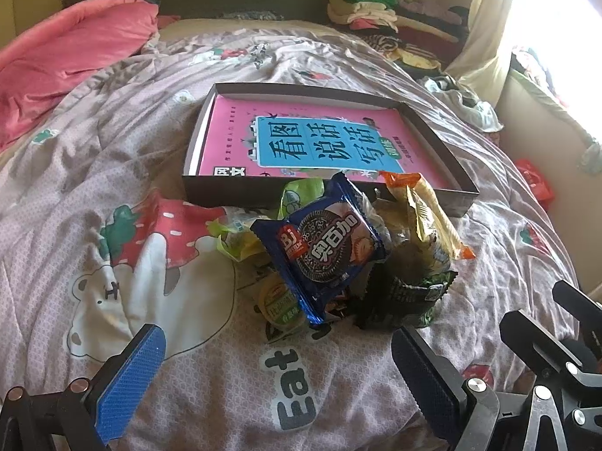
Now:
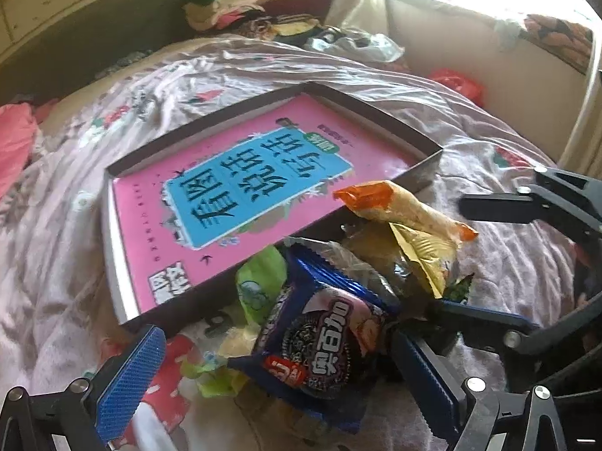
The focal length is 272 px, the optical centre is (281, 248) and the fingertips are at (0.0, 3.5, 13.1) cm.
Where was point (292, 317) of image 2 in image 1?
[316, 209]
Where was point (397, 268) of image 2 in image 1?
[401, 234]
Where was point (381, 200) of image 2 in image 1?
[410, 181]
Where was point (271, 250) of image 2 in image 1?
[319, 181]
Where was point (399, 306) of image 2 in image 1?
[391, 250]
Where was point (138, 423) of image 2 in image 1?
[147, 251]
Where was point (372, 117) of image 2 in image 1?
[439, 151]
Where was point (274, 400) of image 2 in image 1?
[267, 274]
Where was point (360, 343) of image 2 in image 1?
[353, 250]
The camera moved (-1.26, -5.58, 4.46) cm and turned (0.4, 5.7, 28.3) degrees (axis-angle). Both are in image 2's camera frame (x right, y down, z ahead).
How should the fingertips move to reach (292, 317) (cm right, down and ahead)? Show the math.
Same point in image 1: (316, 209)
Lens distortion: small
Without the rotation = (316, 209) rotated by (-0.4, -5.7, -28.3) degrees = (268, 206)
Disparity in y = 206 - 317 = -111 px
Pixels from centre = 206 - 248 = -42 px
Depth = (focal length * move down - pixels from centre * move ahead) / disparity = (272 * (-5.58) - (-42) * 4.46) / (-111) = (-1517.76 - (-187.32)) / (-111) = -1330.44 / (-111) = 12.0 cm
Right of the camera = (x - centre x) * depth / focal length = (292 - 281) * 12.0 / 272 = 0.5 cm
Down from the camera = (y - centre y) * depth / focal length = (317 - 248) * 12.0 / 272 = 3.0 cm
From the fingertips = (right, down, depth) - fingertips = (0.5, 3.0, 12.0) - (0.0, 3.5, 13.1) = (0.5, -0.5, -1.1) cm
Between the fingers? yes
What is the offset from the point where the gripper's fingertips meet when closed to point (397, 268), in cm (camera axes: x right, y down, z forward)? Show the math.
Same point in image 1: (401, 234)
Lens distortion: too large to triangulate
Depth by eye ≈ 14.2 cm
Right of the camera ≈ 6.5 cm
Down from the camera ≈ 1.1 cm
From the fingertips = (right, down, depth) - fingertips = (6.5, 1.1, 14.2) - (0.0, 3.5, 13.1) = (6.5, -2.4, 1.1) cm
Between the fingers? no
